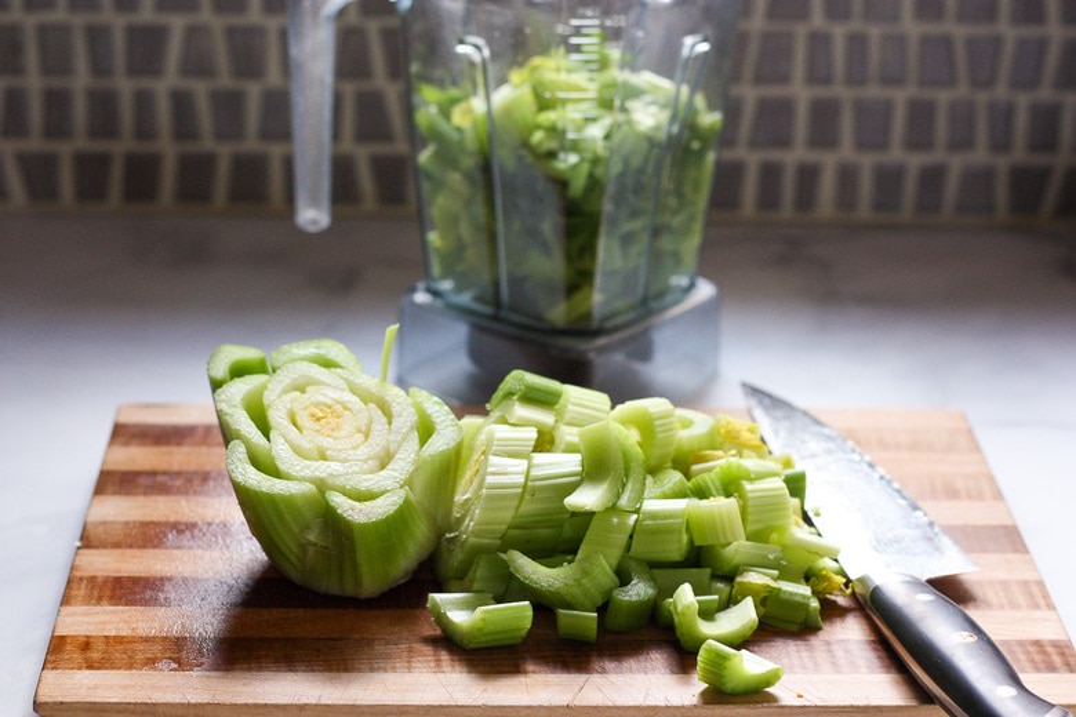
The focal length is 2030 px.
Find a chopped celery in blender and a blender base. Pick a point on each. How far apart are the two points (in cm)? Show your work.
Chopped celery in blender: pixel (566, 190), depth: about 78.0 cm
Blender base: pixel (553, 355), depth: about 80.7 cm
Difference in the image plane: about 6.3 cm
Depth difference = 80.7 - 78.0 = 2.7 cm
Total distance = sqrt(difference in the image plane^2 + depth difference^2) = sqrt(6.3^2 + 2.7^2) = 6.9 cm
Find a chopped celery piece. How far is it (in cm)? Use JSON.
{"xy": [333, 463], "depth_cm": 67.2}
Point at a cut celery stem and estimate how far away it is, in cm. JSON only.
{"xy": [566, 581], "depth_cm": 66.8}
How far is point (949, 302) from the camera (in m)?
0.965
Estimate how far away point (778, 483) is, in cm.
69.9
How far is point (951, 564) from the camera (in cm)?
69.8
